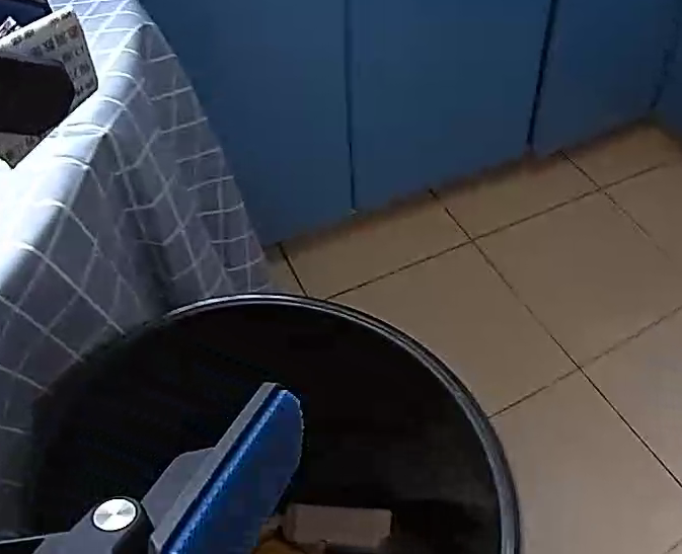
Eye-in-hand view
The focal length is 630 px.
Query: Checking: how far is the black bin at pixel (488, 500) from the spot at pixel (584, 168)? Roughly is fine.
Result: 1042 mm.
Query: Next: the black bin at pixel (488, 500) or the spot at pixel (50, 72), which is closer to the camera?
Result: The spot at pixel (50, 72).
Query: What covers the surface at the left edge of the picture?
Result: A grey checked tablecloth
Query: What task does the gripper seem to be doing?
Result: Dropping something into a container
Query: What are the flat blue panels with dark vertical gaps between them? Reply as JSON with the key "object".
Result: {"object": "cabinet doors"}
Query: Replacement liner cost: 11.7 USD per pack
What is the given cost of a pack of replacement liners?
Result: 11.7 USD
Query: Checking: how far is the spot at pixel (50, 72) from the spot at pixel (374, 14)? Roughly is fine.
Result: 747 mm.
